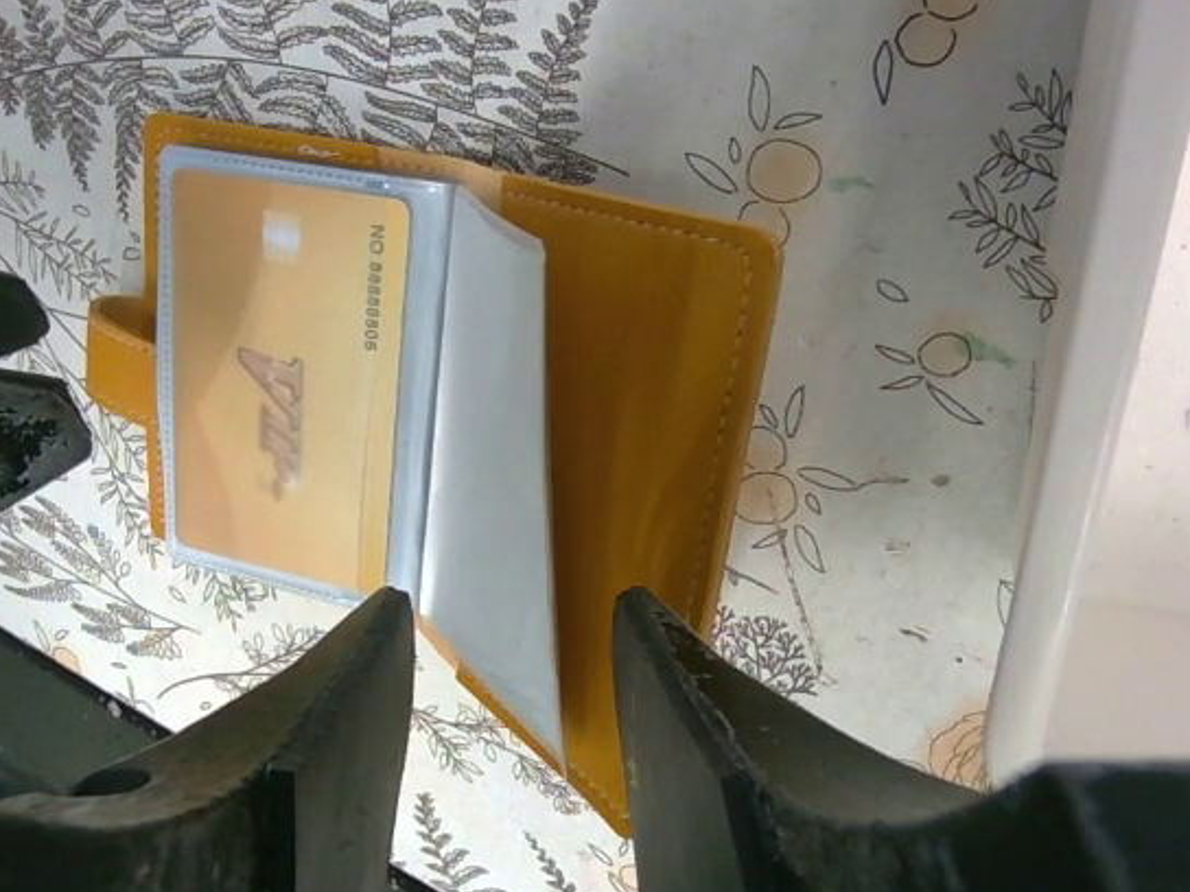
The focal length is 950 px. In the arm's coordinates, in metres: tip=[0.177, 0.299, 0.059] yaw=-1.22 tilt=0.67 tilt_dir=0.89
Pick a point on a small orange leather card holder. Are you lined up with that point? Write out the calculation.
Small orange leather card holder: pixel (659, 274)
Where the gripper would land, going straight down: (549, 570)
Error right in the image ≈ 0.018 m
Error up in the image ≈ 0.051 m
Image right, in the arm's axes = (cos(yaw), sin(yaw)) = (cos(-1.22), sin(-1.22)) = (0.344, -0.939)
Image up, in the arm's axes = (-sin(yaw), cos(yaw)) = (0.939, 0.344)
Move = error right * image right + error up * image up = 0.018 * (0.344, -0.939) + 0.051 * (0.939, 0.344) = (0.054, 0.001) m
Target = tip + move = (0.177, 0.299) + (0.054, 0.001) = (0.231, 0.300) m
Length of the move = sqrt(0.054^2 + 0.001^2) = 0.054 m
Lined up (within 0.02 m)? 0.054 >= 0.02, so no
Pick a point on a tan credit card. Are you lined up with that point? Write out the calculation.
Tan credit card: pixel (285, 265)
Where the gripper would land, going straight down: (549, 570)
Error right in the image ≈ -0.065 m
Error up in the image ≈ 0.048 m
Image right, in the arm's axes = (cos(yaw), sin(yaw)) = (cos(-1.22), sin(-1.22)) = (0.344, -0.939)
Image up, in the arm's axes = (-sin(yaw), cos(yaw)) = (0.939, 0.344)
Move = error right * image right + error up * image up = -0.065 * (0.344, -0.939) + 0.048 * (0.939, 0.344) = (0.023, 0.078) m
Target = tip + move = (0.177, 0.299) + (0.023, 0.078) = (0.200, 0.377) m
Length of the move = sqrt(0.023^2 + 0.078^2) = 0.081 m
Lined up (within 0.02 m)? 0.081 >= 0.02, so no
